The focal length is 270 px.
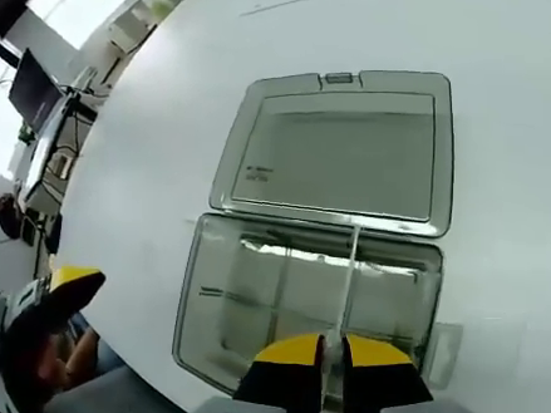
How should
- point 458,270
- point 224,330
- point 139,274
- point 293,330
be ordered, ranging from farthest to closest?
point 139,274 > point 224,330 > point 293,330 > point 458,270

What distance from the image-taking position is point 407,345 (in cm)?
13.9

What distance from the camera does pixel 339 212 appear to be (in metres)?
0.157

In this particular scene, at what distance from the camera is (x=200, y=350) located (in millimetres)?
183

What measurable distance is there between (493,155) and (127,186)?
0.439m

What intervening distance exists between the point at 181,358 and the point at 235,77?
31.7 cm

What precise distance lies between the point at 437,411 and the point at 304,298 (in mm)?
141

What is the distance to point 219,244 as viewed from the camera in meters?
0.202

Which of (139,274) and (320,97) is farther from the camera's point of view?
(139,274)

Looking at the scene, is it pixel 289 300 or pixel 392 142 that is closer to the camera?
pixel 392 142

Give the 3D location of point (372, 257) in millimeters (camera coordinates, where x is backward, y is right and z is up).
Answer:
(-169, 65, -35)

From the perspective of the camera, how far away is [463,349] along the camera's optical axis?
0.120m

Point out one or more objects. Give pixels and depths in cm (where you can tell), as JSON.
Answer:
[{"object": "box", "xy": [265, 289], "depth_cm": 19.8}, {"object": "divider", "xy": [348, 276]}]

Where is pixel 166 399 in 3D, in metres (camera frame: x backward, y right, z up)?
(-0.216, -0.133, -0.206)

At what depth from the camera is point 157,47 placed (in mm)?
561

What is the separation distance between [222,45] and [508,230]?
45.1cm

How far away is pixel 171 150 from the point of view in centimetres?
32.2

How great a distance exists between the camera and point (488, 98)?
0.528 feet
